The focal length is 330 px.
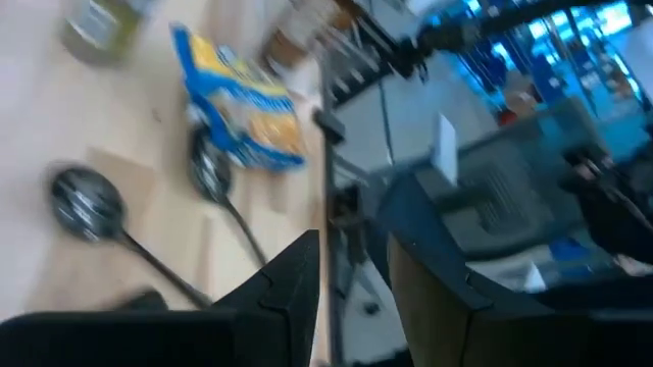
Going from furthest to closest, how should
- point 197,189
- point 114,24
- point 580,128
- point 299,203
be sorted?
point 580,128
point 299,203
point 197,189
point 114,24

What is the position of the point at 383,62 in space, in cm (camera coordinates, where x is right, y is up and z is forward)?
(11.9, 27.1, 71.7)

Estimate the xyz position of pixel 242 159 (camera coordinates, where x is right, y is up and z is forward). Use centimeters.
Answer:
(-7.9, 2.5, 30.1)

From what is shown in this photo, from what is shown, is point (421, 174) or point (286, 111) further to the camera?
point (421, 174)

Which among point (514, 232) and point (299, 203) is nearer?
point (299, 203)

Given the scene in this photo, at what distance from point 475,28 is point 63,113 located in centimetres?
69.5

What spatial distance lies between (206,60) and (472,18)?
1.933 feet

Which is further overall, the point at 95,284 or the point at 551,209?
the point at 551,209

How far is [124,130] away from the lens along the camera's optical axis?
25.4 cm

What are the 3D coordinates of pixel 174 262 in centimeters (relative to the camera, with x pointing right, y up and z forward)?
(-11.4, -5.6, 24.4)

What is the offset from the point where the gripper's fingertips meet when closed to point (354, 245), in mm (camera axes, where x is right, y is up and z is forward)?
(18, -43, 244)

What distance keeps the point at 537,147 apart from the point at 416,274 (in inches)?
47.05

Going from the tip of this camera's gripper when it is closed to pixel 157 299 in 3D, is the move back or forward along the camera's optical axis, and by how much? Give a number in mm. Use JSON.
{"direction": "forward", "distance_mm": 43}

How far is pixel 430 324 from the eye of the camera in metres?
0.07

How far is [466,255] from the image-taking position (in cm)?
135.1

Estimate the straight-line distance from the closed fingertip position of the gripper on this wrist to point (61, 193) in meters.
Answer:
0.19

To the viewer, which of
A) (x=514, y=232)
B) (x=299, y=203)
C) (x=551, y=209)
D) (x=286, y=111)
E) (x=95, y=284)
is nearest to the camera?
(x=95, y=284)

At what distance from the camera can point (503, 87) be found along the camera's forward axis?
462.2 cm

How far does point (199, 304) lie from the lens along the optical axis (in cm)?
24.5

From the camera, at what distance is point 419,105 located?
11.104ft

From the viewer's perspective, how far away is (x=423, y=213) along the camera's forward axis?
49.66 inches

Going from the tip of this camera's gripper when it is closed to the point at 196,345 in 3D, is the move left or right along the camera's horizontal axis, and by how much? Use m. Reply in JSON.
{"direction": "left", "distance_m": 0.024}

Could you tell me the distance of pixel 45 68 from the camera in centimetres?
23.0

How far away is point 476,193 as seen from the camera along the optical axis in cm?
124.4

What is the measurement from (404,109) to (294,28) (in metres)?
2.85

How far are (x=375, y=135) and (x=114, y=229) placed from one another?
2.32 meters

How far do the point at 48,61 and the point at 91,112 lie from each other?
0.04m
